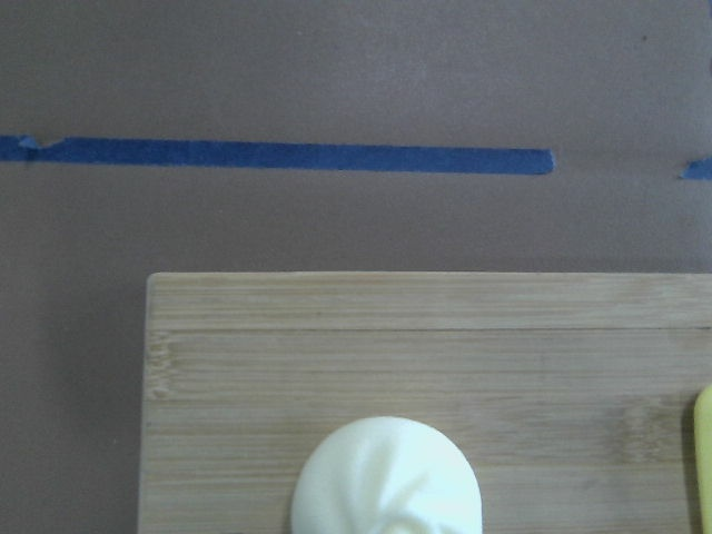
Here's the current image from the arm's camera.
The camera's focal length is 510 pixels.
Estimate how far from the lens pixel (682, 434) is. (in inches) 7.0 inches
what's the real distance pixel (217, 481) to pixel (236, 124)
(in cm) 12.8 centimeters
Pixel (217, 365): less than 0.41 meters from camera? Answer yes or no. yes
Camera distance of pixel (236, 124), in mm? 196 millimeters
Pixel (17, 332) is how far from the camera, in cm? 18.5 centimeters
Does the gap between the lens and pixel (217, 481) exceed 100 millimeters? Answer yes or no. yes
